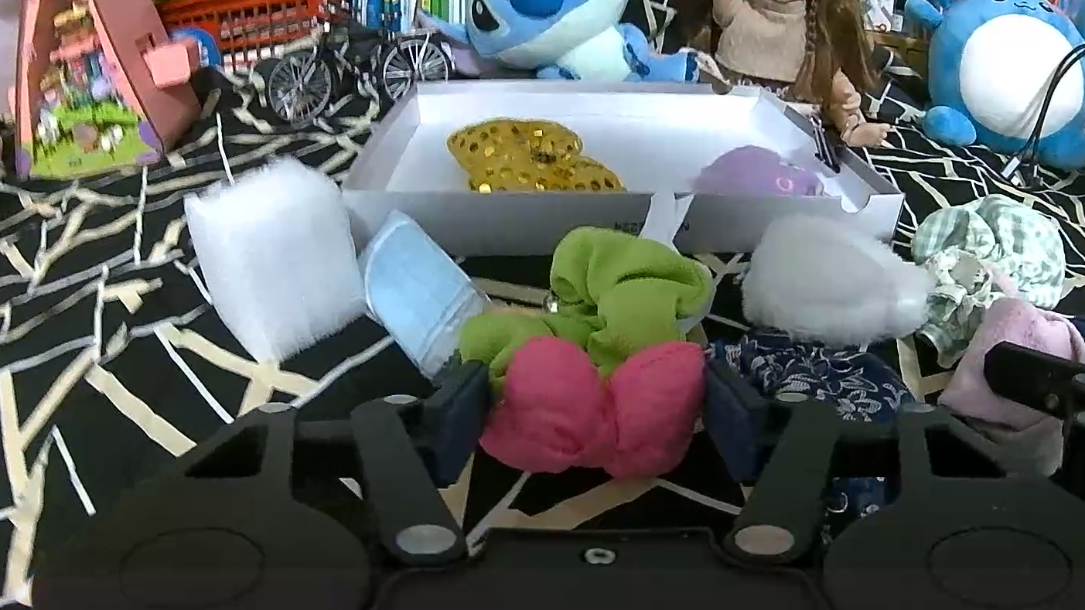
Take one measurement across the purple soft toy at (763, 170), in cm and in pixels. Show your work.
Actual size ≈ 6.4 cm
Edge pixels: (701, 170), (812, 170)
Size in pixels = 812 − 701 = 111 px
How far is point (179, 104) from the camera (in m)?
0.417
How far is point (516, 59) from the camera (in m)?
0.470
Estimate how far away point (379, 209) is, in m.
0.258
